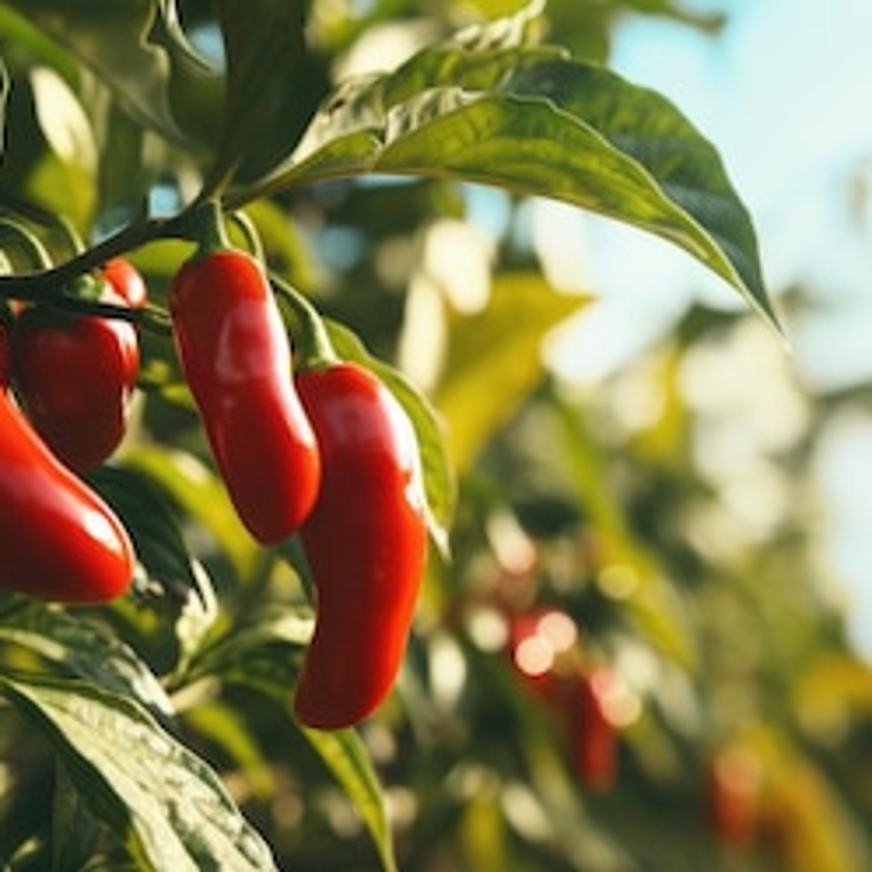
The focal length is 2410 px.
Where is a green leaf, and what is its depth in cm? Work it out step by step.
Pixel: (541, 148)
Opposite edges: (337, 99), (737, 197)
Size in pixels = √((737 − 337)² + (197 − 99)²) = 412 px
Physical size ≈ 7.4 cm
Depth = focal length × physical size ÷ size in pixels = 2410 × 7.4 ÷ 412 = 43.3 cm
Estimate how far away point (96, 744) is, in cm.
41.0
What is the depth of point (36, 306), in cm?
43.8
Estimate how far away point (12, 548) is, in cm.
38.6
